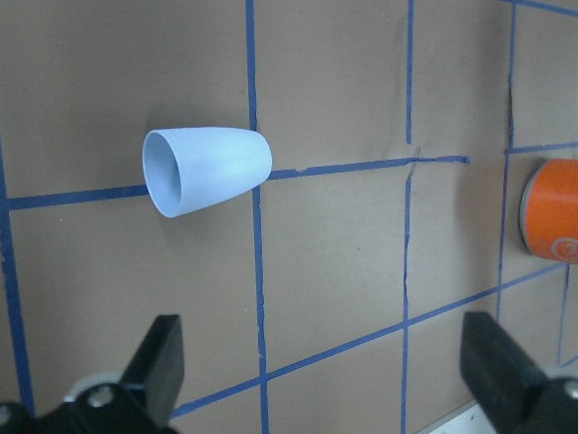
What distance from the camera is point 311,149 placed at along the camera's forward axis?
0.546 m

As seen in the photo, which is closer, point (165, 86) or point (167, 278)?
point (165, 86)

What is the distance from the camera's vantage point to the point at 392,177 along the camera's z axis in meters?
0.627

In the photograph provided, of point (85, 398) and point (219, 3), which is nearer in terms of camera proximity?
point (85, 398)

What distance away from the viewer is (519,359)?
4.46 inches

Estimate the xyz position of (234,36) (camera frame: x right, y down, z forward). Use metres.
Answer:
(-0.055, -0.183, 0.471)

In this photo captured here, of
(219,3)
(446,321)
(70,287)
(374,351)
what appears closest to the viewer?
(70,287)

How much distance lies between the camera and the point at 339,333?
2.020 ft

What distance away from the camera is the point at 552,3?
0.780 metres

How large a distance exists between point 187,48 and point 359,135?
0.239 metres

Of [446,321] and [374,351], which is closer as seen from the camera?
[374,351]

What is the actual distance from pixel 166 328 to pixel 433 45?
0.614 metres

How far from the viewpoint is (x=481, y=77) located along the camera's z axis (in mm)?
703

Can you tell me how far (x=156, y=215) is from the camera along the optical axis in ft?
1.489

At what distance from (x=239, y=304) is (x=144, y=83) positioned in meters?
0.253

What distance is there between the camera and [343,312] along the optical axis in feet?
2.014

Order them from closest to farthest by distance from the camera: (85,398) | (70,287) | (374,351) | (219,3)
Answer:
(85,398), (70,287), (219,3), (374,351)

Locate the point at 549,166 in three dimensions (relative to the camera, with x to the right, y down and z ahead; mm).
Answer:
(449, -88, 800)

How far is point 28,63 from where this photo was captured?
1.231ft

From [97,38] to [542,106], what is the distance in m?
0.734

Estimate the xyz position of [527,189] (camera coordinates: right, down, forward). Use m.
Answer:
(0.408, -0.048, 0.795)

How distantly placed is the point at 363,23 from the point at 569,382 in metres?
0.533

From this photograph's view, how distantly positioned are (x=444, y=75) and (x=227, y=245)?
1.308 ft
